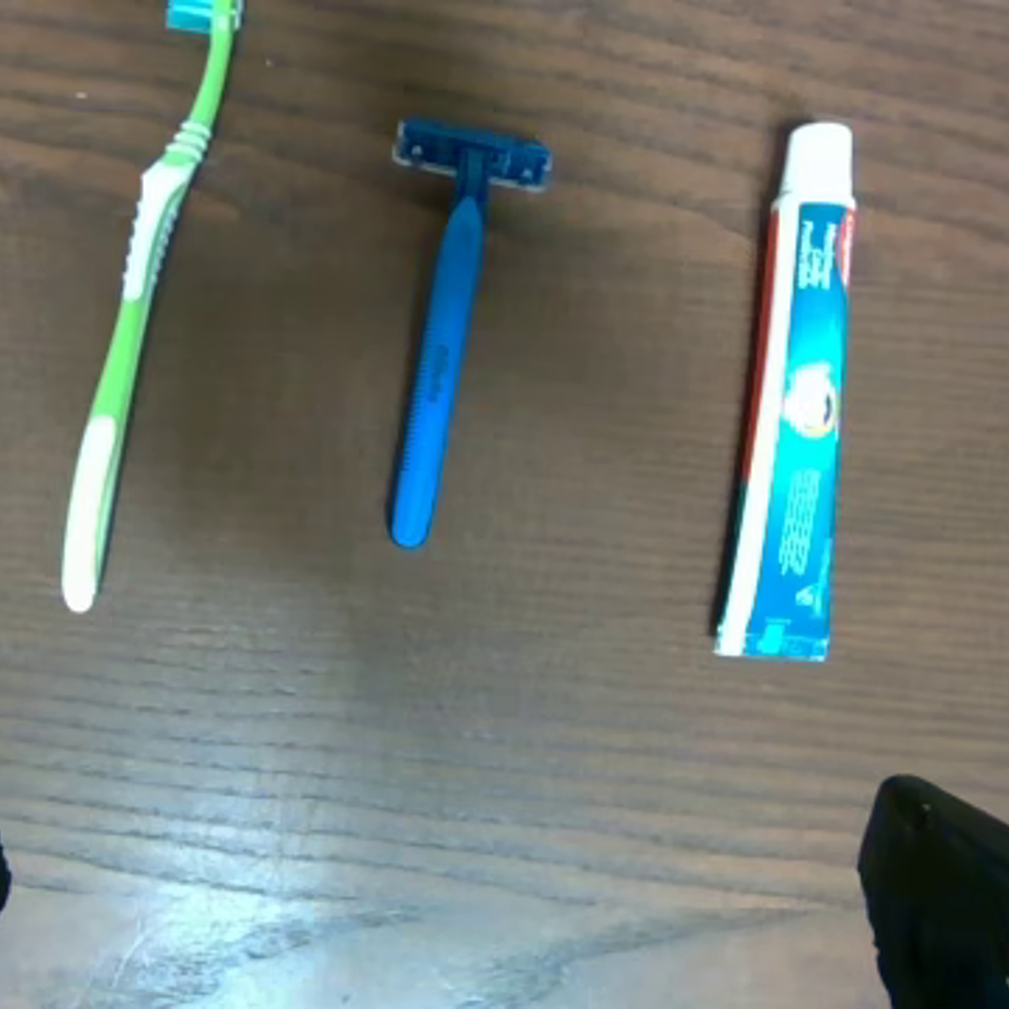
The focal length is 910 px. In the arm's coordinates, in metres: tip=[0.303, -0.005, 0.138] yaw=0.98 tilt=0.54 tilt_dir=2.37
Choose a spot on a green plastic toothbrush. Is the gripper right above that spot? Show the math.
Green plastic toothbrush: at (88, 536)
Going straight down, the gripper lands at: (347, 677)
Offset right in the picture ≈ -0.066 m
Offset up in the picture ≈ 0.036 m
Picture right, in the arm's axes = (cos(yaw), sin(yaw)) = (cos(0.98), sin(0.98)) = (0.557, 0.830)
Picture up, in the arm's axes = (-sin(yaw), cos(yaw)) = (-0.830, 0.557)
Move = offset right * picture right + offset up * picture up = -0.066 * (0.557, 0.830) + 0.036 * (-0.830, 0.557) = (-0.067, -0.035) m
Goal = tip + move = (0.303, -0.005) + (-0.067, -0.035) = (0.236, -0.040) m
Length of the move = sqrt((-0.067)^2 + (-0.035)^2) = 0.076 m
Lined up (within 0.02 m)? 0.076 >= 0.02, so no
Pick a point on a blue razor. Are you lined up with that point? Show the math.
Blue razor: at (475, 155)
Going straight down, the gripper lands at: (347, 677)
Offset right in the picture ≈ 0.030 m
Offset up in the picture ≈ 0.140 m
Picture right, in the arm's axes = (cos(yaw), sin(yaw)) = (cos(0.98), sin(0.98)) = (0.557, 0.830)
Picture up, in the arm's axes = (-sin(yaw), cos(yaw)) = (-0.830, 0.557)
Move = offset right * picture right + offset up * picture up = 0.030 * (0.557, 0.830) + 0.140 * (-0.830, 0.557) = (-0.099, 0.103) m
Goal = tip + move = (0.303, -0.005) + (-0.099, 0.103) = (0.204, 0.098) m
Length of the move = sqrt((-0.099)^2 + 0.103^2) = 0.143 m
Lined up (within 0.02 m)? 0.143 >= 0.02, so no
